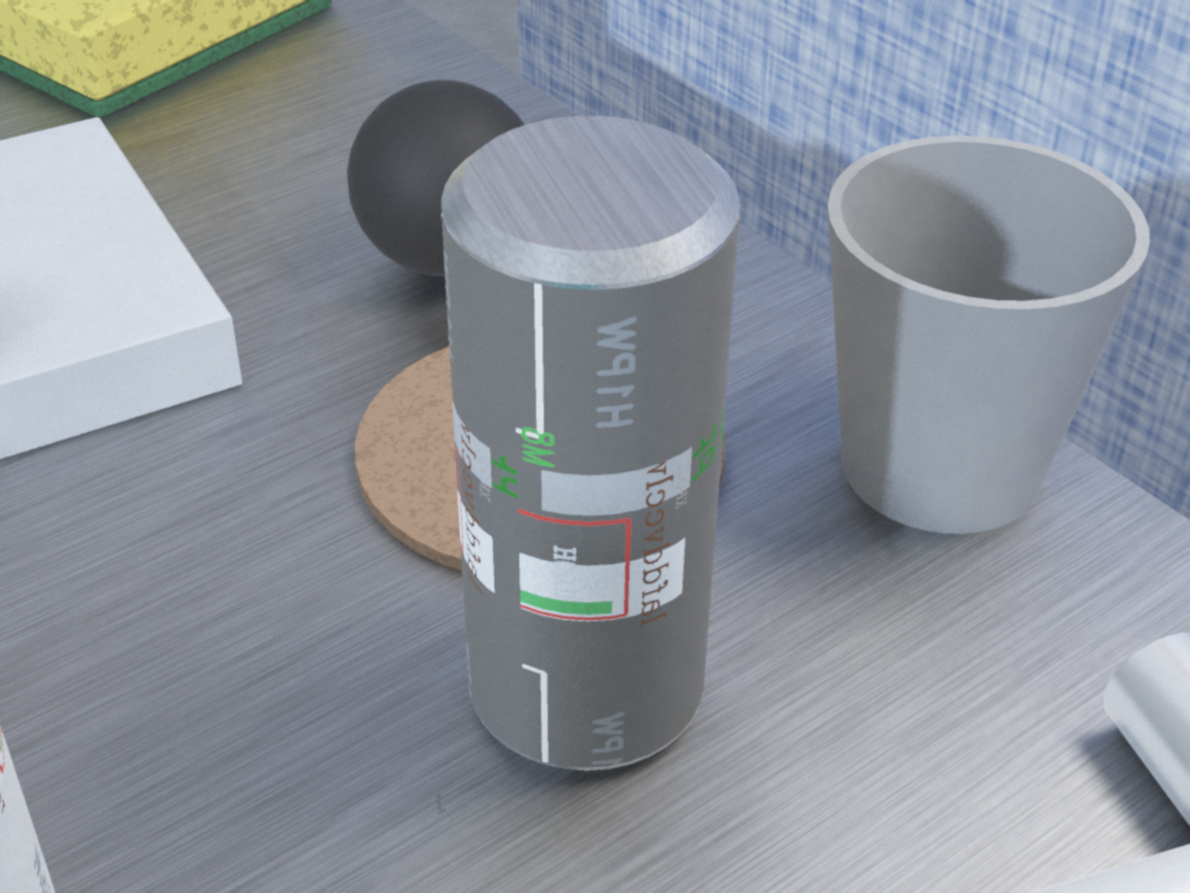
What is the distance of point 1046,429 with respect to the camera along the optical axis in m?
0.406

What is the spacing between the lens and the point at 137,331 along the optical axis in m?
0.449

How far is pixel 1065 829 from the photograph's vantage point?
36.0 cm

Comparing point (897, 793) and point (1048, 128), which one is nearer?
point (897, 793)

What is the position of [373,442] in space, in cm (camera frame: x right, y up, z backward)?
(-5.8, 0.1, -44.7)

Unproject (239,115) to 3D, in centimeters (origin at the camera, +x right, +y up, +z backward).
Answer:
(-12.2, 11.3, -58.4)

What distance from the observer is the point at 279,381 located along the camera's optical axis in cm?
47.3

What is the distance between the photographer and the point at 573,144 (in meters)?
0.311

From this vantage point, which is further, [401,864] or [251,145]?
[251,145]

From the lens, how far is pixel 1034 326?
375 mm

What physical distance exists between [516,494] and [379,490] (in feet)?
0.396

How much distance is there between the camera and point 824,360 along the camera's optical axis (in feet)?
1.583

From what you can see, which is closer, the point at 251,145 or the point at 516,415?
the point at 516,415

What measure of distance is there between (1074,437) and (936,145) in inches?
12.54

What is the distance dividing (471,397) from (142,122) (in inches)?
12.36

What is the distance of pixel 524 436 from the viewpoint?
0.308m

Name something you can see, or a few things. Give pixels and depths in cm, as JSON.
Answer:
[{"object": "cup", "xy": [958, 365], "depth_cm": 38.5}]

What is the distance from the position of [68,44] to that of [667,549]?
0.341 m
